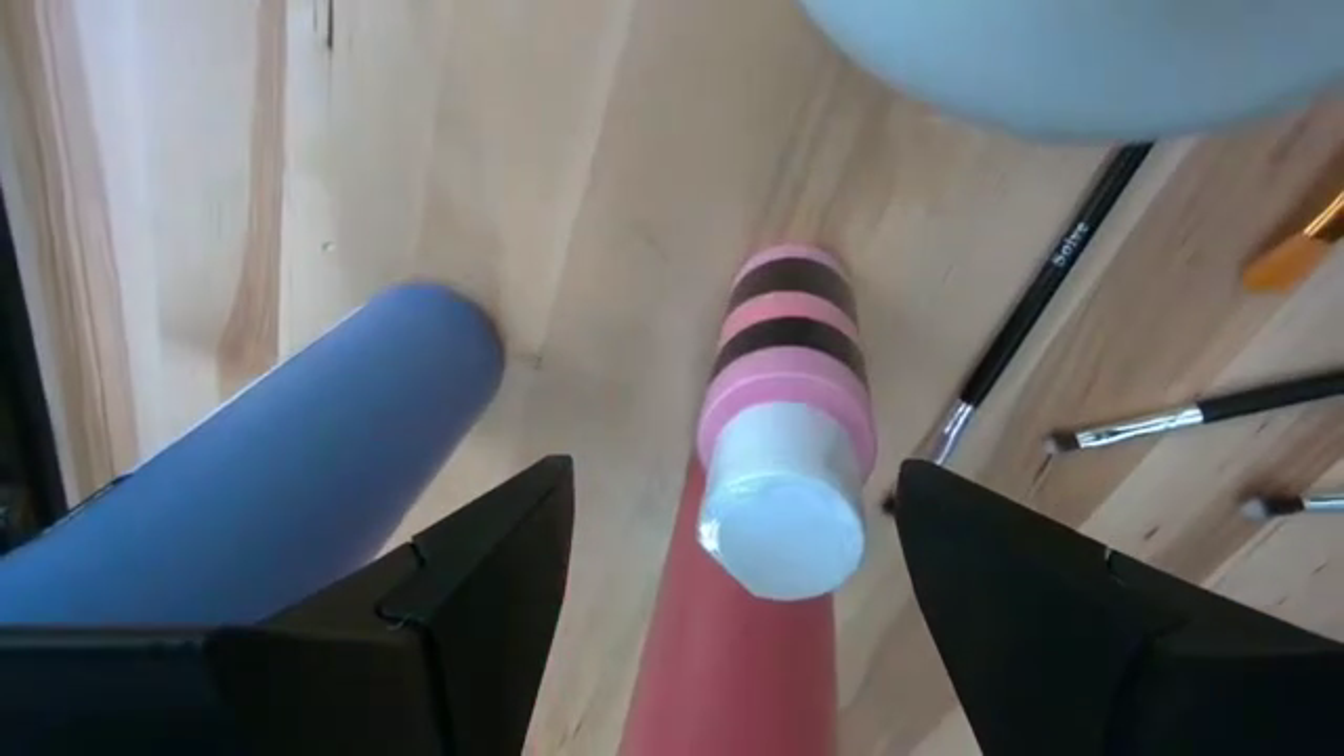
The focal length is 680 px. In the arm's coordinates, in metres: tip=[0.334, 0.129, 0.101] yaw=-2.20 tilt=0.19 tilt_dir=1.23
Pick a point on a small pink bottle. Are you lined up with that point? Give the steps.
Small pink bottle: pixel (782, 421)
Where the gripper would land: (739, 502)
Gap right in the picture ≈ 0.006 m
Gap up in the picture ≈ 0.011 m
Picture right, in the arm's axes = (cos(yaw), sin(yaw)) = (cos(-2.20), sin(-2.20)) = (-0.589, -0.808)
Picture up, in the arm's axes = (-sin(yaw), cos(yaw)) = (0.808, -0.589)
Move = gap right × picture right + gap up × picture up = 0.006 × (-0.589, -0.808) + 0.011 × (0.808, -0.589) = (0.005, -0.011) m
Goal = tip + move = (0.334, 0.129) + (0.005, -0.011) = (0.339, 0.118) m
Length of the move = √(0.005² + (-0.011)²) = 0.012 m
Lined up (within 0.02 m)? 0.012 < 0.02, so yes
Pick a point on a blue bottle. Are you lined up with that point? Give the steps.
Blue bottle: pixel (271, 463)
Where the gripper would land: (739, 502)
Gap right in the picture ≈ -0.094 m
Gap up in the picture ≈ -0.007 m (measured in the arm's xy plane; from this camera angle, the point appears above the landing spot)
Picture right, in the arm's axes = (cos(yaw), sin(yaw)) = (cos(-2.20), sin(-2.20)) = (-0.589, -0.808)
Picture up, in the arm's axes = (-sin(yaw), cos(yaw)) = (0.808, -0.589)
Move = gap right × picture right + gap up × picture up = -0.094 × (-0.589, -0.808) + (-0.007) × (0.808, -0.589) = (0.050, 0.080) m
Goal = tip + move = (0.334, 0.129) + (0.050, 0.080) = (0.384, 0.209) m
Length of the move = √(0.050² + 0.080²) = 0.094 m
Lined up (within 0.02 m)? 0.094 ≥ 0.02, so no
